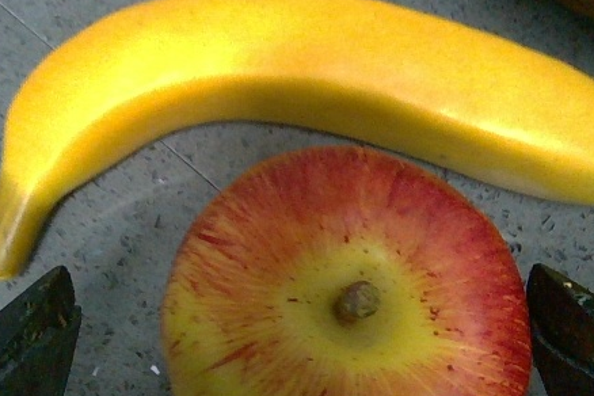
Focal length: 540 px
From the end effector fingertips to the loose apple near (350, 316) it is 0.016 meters.
